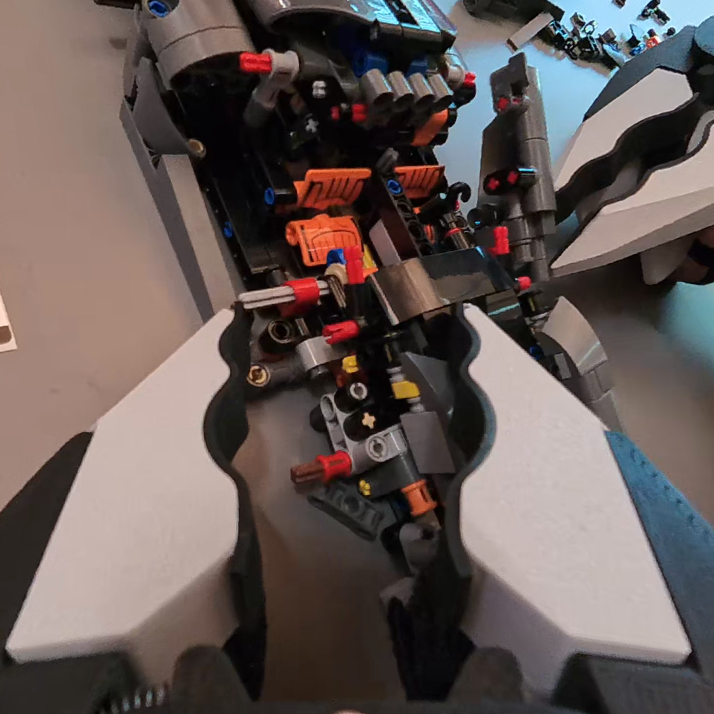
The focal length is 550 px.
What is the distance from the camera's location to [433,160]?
185 millimetres

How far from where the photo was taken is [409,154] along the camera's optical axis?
18.2 cm

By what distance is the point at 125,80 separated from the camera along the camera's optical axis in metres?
0.166

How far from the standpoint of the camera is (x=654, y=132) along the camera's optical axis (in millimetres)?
223

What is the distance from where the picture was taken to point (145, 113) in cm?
15.8

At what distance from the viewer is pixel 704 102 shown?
0.235m

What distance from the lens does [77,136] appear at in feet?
0.542

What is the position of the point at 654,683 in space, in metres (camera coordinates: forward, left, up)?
(0.057, -0.031, -0.034)

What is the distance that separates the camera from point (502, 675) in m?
0.057

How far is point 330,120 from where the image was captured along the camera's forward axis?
15.8cm
